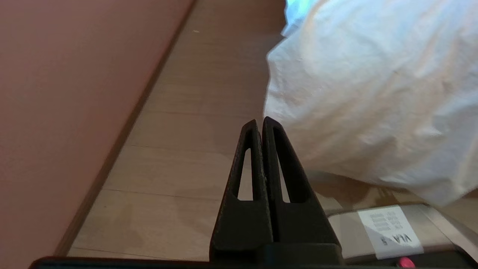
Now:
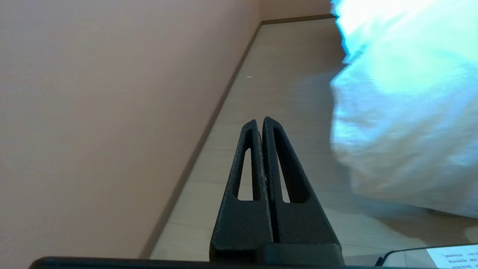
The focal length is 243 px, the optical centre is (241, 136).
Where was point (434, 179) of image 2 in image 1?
[347, 154]
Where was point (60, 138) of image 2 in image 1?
out of view
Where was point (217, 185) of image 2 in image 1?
[155, 150]
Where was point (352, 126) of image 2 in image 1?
[281, 103]
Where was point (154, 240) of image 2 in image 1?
[87, 208]
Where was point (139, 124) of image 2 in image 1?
[57, 86]
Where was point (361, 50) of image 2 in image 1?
[296, 25]
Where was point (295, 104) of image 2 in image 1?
[241, 66]
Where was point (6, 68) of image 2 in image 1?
out of view
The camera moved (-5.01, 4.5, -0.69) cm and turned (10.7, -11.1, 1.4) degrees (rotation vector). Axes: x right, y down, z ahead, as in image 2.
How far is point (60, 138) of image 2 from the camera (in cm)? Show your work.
Match in image 1: out of view, so can't triangulate
Depth by eye ≈ 51.4 cm
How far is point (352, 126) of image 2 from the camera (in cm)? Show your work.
Match in image 1: (281, 103)
Lens distortion: small
Corrected for the turn = (281, 103) rotated by (-10.7, 11.1, -1.4) degrees = (331, 147)
Shift in x = 331 - 352 = -21 px
Pixels from centre = 331 - 241 = 90 px
Depth = (focal length · move right - pixels from centre · move ahead) / shift = (243 · (-5.01) - 90 · (-0.69)) / (-21) = (-1217.43 - (-62.1)) / (-21) = -1155.33 / (-21) = 55.0 cm
